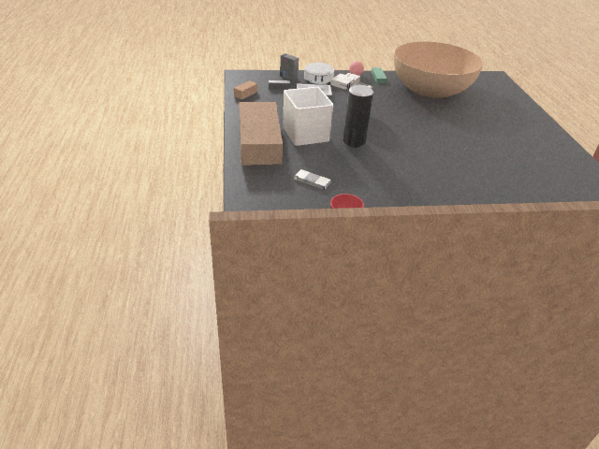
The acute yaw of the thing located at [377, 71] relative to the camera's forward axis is 7°.
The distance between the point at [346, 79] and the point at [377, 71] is 12.8 cm.
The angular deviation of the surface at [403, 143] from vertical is 90°.
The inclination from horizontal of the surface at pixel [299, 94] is 90°.
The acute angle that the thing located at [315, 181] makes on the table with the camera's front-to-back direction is 64°.
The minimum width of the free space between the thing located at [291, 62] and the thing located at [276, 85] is 4.4 cm.
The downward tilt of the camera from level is 39°.
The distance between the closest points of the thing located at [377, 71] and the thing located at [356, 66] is 3.1 cm.
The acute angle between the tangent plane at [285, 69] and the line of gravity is 0°.
